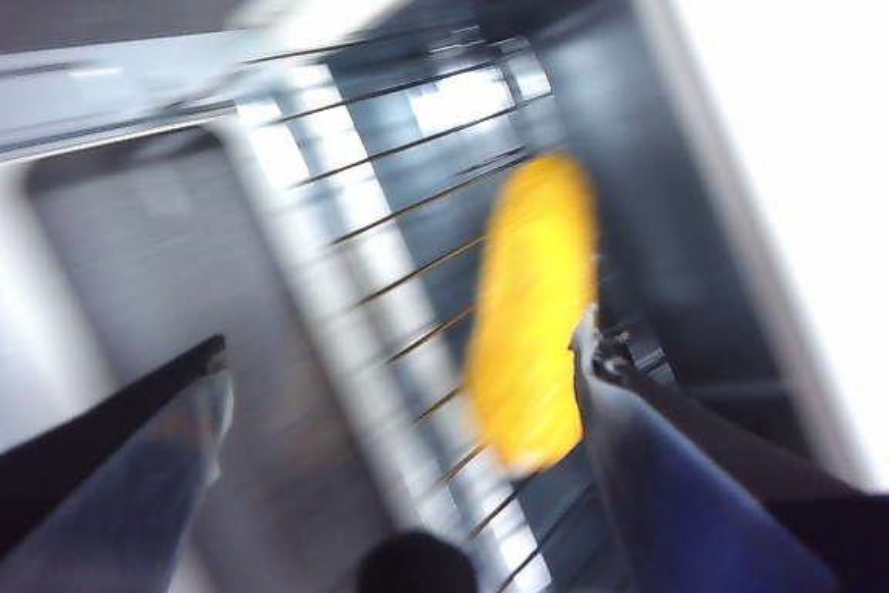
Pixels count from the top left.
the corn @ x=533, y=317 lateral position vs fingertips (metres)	right 0.05
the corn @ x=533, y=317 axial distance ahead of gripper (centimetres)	11
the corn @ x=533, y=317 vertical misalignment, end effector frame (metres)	down 0.05
